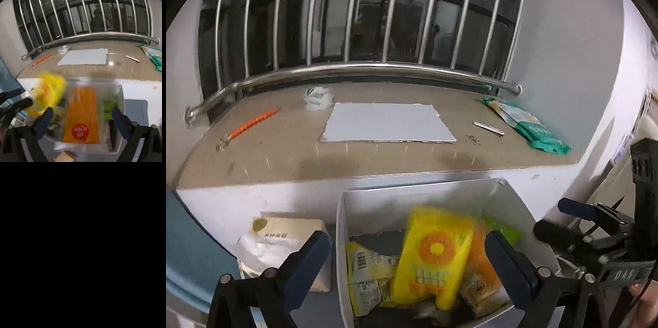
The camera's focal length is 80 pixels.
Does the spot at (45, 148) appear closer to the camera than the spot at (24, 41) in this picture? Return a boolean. true
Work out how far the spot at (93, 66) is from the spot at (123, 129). 11.4 in
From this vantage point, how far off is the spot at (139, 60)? 11.3 in
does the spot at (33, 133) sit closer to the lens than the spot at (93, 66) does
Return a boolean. true
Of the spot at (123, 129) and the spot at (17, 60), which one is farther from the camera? the spot at (17, 60)
